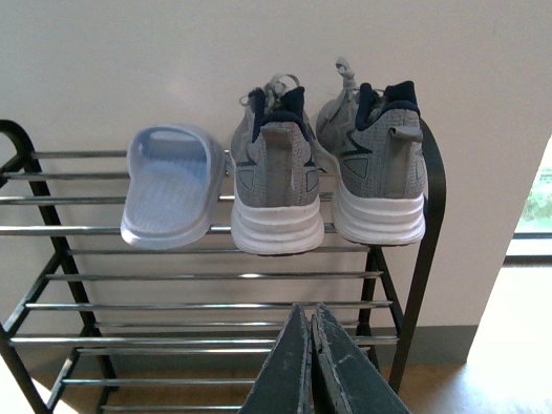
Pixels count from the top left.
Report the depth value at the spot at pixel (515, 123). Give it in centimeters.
Approximately 55.5 cm.
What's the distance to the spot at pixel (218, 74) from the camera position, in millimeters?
Looks like 512 mm.
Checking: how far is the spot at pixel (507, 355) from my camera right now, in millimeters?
About 955 mm from the camera.
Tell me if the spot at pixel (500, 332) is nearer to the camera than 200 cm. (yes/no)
Yes
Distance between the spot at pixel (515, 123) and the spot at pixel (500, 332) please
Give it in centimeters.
Looks like 67.0 cm.
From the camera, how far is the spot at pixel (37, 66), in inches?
I'd estimate 19.7 in.
